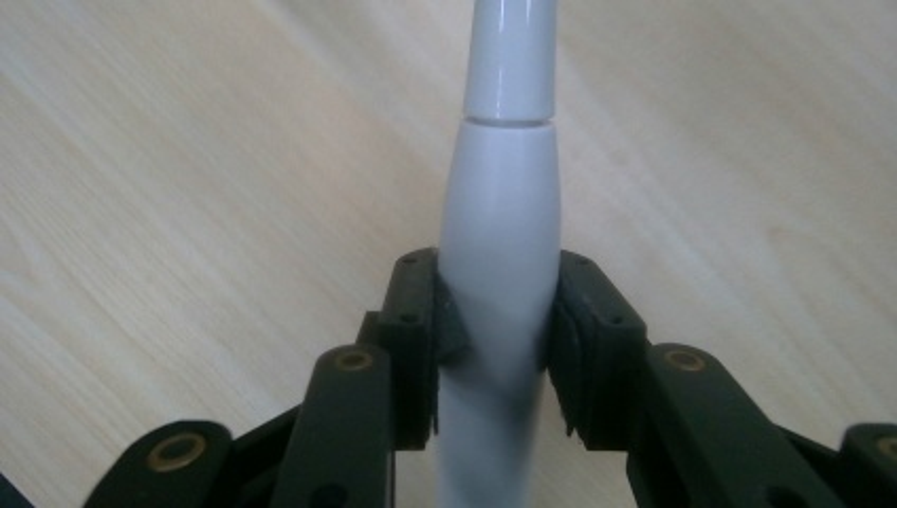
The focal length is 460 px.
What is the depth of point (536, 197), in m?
0.082
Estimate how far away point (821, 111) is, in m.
0.148
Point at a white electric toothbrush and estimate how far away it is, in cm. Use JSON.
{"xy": [500, 246], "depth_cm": 8.3}
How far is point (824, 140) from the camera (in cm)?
14.9
